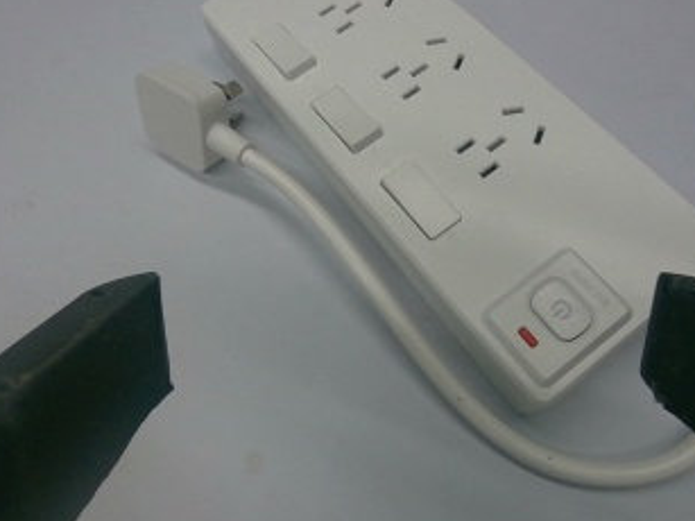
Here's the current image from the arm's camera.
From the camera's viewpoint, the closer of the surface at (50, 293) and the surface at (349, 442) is the surface at (349, 442).
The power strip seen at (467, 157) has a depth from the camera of 17 centimeters.
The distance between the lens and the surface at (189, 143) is 20 centimeters.
